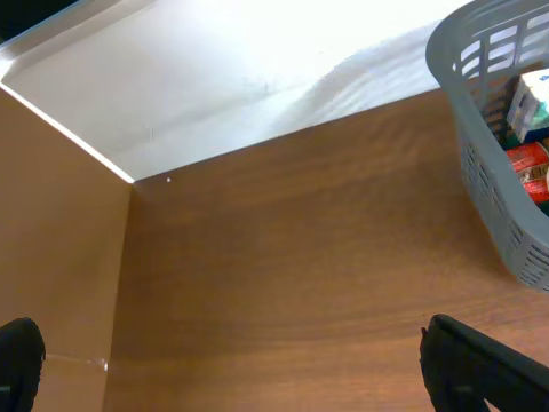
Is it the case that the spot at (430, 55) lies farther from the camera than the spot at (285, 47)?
No
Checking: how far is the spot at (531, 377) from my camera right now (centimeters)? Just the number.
7.0
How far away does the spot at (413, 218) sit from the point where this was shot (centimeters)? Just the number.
61.9
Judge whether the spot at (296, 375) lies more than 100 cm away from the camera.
No
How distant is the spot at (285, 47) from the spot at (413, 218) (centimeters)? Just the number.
34.7
